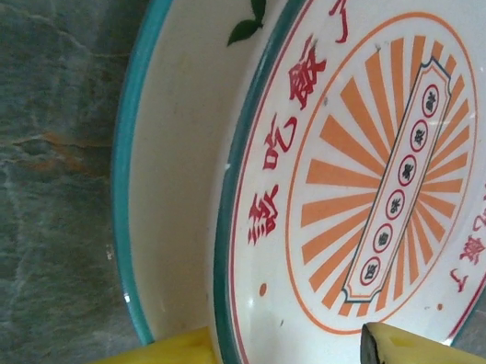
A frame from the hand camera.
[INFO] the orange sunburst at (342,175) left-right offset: right: 0.5 in
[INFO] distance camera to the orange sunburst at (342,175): 4.1 in
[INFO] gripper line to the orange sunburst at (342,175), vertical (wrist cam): up: 1.4 in
